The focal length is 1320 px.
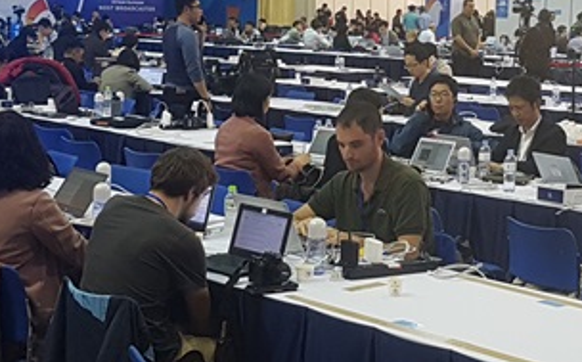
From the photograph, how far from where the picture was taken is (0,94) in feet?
32.5

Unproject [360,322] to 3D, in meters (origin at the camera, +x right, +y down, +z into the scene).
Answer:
(0.18, 0.37, 3.55)

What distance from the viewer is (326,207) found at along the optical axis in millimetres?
4954

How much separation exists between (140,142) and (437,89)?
2.11 m

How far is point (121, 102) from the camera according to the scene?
373 inches

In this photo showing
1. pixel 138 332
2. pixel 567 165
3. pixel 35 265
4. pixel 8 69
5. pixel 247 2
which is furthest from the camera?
pixel 247 2

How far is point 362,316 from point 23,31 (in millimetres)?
10600

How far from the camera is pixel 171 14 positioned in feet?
81.8

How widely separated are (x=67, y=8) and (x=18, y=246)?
1910 centimetres

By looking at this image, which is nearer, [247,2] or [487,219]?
[487,219]

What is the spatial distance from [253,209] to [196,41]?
5787mm

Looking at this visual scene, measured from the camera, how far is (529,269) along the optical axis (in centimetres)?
540

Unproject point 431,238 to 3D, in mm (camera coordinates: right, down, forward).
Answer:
(497, 203, 4783)

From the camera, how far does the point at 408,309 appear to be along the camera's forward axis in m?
3.76

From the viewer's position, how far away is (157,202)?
12.9ft

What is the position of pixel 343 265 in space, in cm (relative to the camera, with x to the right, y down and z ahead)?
(16, 26, 417)

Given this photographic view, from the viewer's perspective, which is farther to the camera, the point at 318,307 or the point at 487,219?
the point at 487,219

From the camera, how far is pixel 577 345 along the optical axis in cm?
340

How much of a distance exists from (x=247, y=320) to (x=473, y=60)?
1218 cm

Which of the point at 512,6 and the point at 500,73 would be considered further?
the point at 512,6

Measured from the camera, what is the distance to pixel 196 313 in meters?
3.77

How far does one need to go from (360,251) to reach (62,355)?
1.09 m

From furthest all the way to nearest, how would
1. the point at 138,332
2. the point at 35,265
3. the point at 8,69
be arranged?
the point at 8,69
the point at 35,265
the point at 138,332
